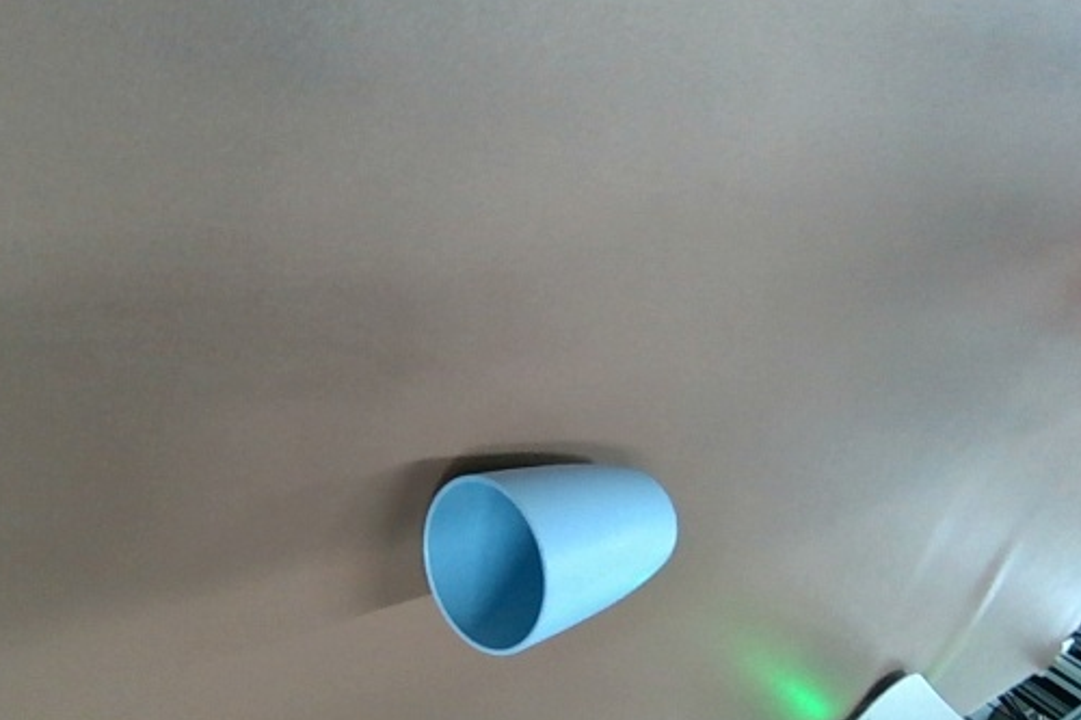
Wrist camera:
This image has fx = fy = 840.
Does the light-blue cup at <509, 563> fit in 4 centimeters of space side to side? no
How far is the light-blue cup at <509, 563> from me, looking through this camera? 40.4 centimeters, roughly.
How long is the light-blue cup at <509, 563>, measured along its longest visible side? My estimate is 11.7 centimeters.
